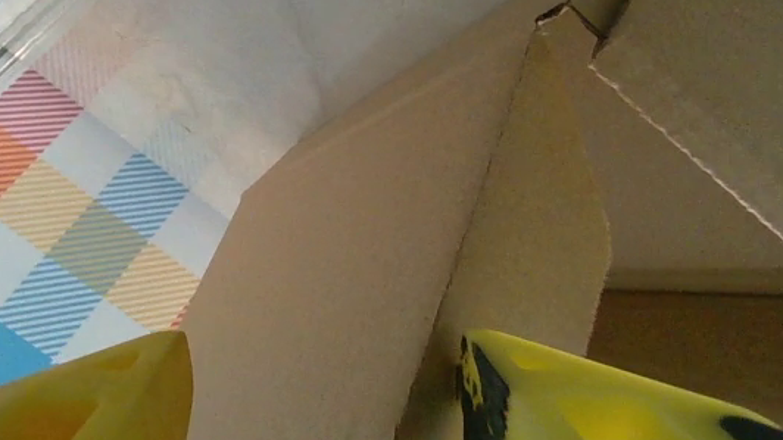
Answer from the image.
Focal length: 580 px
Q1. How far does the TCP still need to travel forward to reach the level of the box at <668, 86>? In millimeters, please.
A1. 34

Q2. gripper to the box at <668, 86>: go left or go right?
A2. right

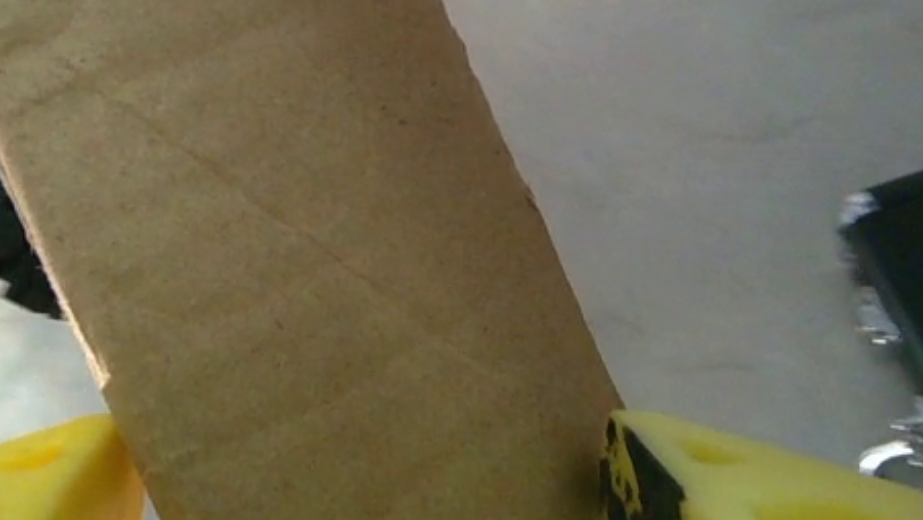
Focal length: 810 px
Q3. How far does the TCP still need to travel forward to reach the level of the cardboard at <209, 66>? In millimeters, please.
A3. 16

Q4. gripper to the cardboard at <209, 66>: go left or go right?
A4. left

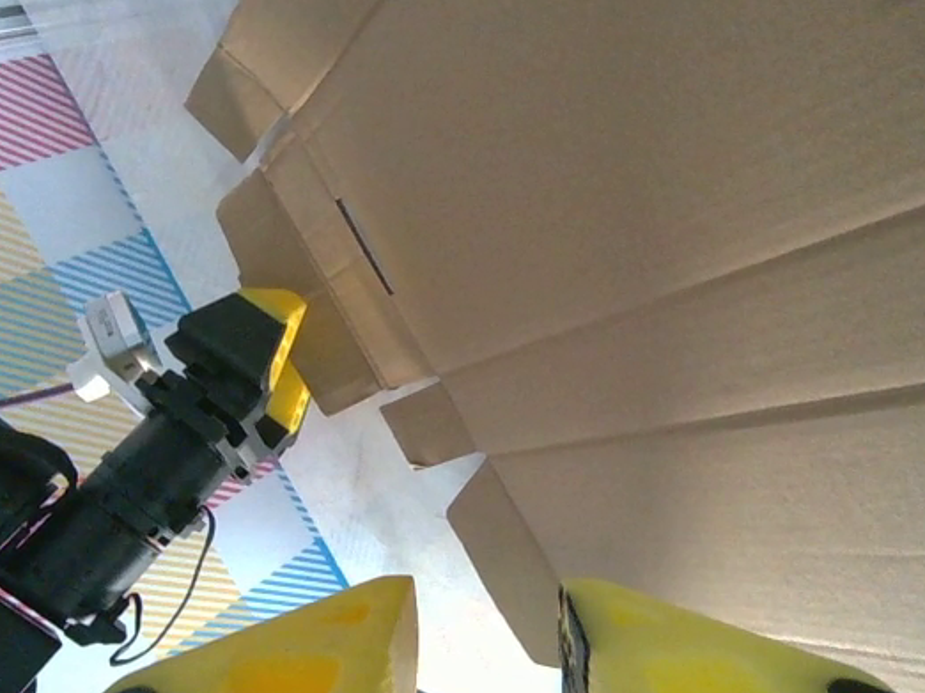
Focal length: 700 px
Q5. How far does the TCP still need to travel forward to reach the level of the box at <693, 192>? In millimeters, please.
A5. 160

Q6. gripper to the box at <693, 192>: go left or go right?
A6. right

